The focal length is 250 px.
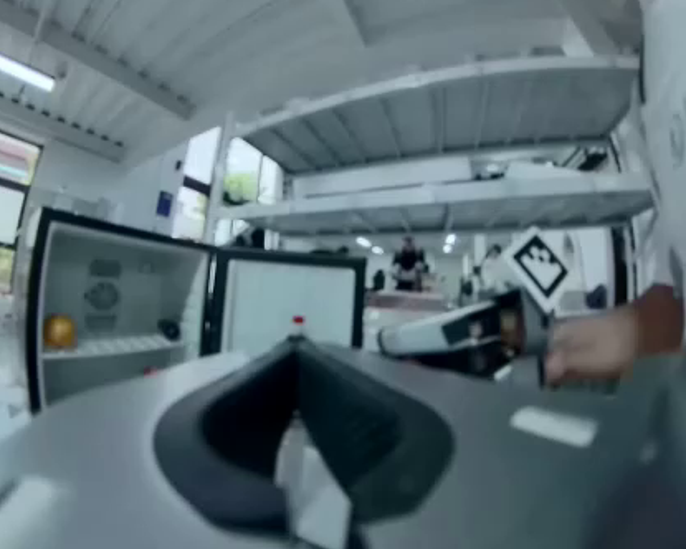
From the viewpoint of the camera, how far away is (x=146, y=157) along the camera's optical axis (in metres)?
2.496

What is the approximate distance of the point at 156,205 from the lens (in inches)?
129.98

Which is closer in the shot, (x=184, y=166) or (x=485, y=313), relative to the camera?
(x=485, y=313)

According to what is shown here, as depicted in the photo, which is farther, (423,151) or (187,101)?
(187,101)

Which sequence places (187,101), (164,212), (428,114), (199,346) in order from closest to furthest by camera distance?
(199,346) < (428,114) < (187,101) < (164,212)

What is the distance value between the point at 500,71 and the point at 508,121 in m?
0.374

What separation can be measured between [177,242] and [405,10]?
6.065 feet

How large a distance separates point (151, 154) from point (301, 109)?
3.022m

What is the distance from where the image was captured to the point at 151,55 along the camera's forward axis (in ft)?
3.786

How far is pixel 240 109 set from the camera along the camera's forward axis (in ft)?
5.993

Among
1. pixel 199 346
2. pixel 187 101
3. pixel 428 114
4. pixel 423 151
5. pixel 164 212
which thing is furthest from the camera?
pixel 164 212

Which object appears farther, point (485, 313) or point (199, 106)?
point (199, 106)

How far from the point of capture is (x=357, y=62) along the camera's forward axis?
54.97 inches

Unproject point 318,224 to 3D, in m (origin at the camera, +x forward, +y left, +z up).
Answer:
(1.105, 0.108, 0.225)

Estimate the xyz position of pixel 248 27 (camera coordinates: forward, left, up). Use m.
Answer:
(1.123, 0.591, 1.718)

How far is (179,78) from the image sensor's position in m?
1.503

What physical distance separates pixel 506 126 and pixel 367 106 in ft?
2.161

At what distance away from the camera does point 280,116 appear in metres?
0.886

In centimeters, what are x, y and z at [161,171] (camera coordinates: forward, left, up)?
(328.6, 309.2, 168.5)

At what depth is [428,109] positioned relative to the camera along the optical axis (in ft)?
2.851

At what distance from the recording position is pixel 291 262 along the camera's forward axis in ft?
2.095

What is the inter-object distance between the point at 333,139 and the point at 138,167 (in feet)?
12.427

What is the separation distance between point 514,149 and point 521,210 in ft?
1.699
